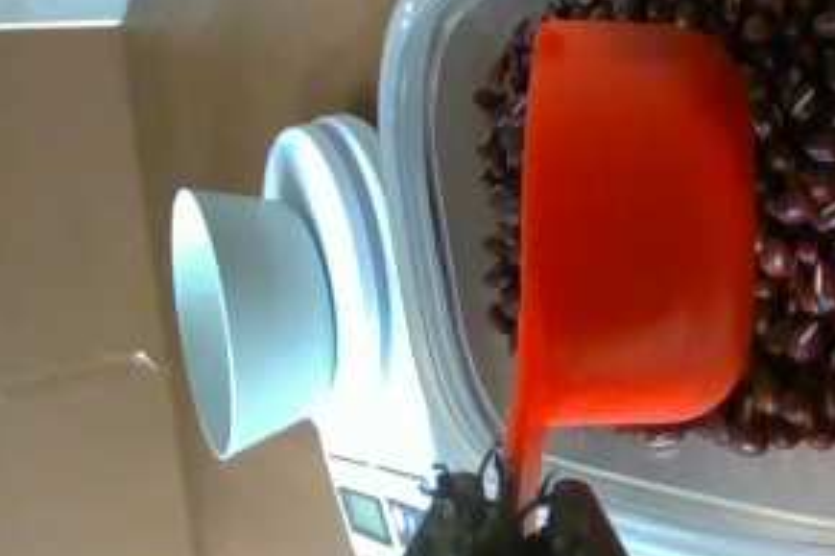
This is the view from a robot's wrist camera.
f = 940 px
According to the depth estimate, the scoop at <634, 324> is 11.8cm from the camera.
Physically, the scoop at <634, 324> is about 5.6cm in length.
